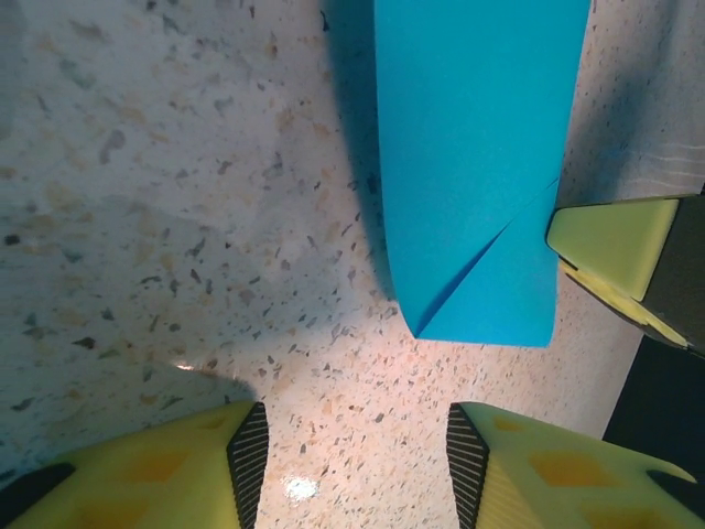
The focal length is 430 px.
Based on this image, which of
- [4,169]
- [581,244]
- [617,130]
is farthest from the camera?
[617,130]

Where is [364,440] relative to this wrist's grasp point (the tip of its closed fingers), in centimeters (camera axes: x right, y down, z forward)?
(0.2, 2.0, 3.7)

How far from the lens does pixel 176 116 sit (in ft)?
0.209

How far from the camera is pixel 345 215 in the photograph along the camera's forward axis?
0.095 meters

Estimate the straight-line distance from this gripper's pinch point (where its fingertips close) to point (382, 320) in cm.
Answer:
3.2

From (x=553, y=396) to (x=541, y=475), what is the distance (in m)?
0.256

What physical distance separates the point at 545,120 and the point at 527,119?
0.013 m

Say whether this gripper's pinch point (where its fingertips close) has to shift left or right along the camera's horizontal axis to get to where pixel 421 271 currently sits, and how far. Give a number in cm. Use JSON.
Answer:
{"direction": "right", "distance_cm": 1.8}

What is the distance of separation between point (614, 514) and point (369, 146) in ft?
0.251

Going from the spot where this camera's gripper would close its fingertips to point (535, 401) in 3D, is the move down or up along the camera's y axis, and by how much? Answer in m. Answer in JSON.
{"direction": "down", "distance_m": 0.050}

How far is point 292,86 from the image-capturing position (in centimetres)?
7.6

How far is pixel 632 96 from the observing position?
0.709ft

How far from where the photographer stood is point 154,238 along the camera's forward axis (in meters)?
0.067

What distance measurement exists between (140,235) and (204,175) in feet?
0.045

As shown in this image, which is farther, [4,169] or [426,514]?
[426,514]

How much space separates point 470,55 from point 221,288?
0.084 metres

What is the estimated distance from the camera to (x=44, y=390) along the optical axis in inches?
2.45

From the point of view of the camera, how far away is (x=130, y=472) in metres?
0.062

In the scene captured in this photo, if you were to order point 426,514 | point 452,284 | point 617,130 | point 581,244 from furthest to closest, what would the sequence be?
point 617,130, point 426,514, point 581,244, point 452,284

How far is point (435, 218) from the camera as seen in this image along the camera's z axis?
0.385 feet

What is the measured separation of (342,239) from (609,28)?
15.4 centimetres

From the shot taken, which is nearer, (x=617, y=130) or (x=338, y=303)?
(x=338, y=303)

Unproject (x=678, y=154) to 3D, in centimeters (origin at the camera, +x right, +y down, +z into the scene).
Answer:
(26.4, -8.8, 34.4)

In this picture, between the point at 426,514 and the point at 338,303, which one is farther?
the point at 426,514

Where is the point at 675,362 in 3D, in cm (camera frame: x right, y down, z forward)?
(40.5, 12.3, 53.0)

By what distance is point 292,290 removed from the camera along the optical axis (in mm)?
91

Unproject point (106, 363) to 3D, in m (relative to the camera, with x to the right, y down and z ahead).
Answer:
(-0.039, 0.016, 0.067)
